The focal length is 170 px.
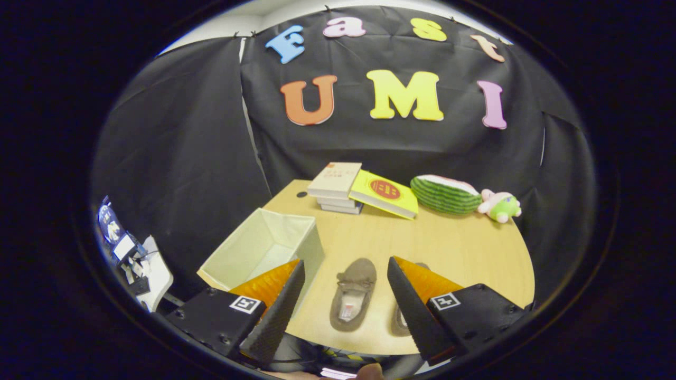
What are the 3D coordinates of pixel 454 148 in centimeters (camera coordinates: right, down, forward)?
(54.7, -27.7, 69.6)

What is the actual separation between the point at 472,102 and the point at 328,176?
83.2 cm

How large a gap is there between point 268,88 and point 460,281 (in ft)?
4.47

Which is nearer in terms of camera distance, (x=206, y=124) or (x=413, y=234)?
(x=413, y=234)

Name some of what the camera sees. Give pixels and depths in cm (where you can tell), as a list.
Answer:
- yellow book [384, 193]: 64.1 cm
- watermelon-shaped plush [444, 194]: 54.5 cm
- desk [465, 248]: 42.4 cm
- small pink-and-green plush toy [500, 205]

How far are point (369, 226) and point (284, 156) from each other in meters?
0.78

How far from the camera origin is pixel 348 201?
64.5 cm

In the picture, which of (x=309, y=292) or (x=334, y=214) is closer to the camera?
(x=309, y=292)

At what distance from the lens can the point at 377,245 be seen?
1.707 ft

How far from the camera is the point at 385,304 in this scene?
12.89 inches

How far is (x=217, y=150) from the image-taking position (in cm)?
80.6

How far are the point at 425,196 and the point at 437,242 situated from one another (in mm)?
219

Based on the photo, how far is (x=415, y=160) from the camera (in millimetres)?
803

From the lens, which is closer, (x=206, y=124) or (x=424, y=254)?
(x=424, y=254)

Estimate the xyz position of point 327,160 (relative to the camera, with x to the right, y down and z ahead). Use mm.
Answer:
(-93, -236, 958)

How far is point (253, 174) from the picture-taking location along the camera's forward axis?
1066 millimetres

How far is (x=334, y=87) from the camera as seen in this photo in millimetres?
706

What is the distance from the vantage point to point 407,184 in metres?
0.89
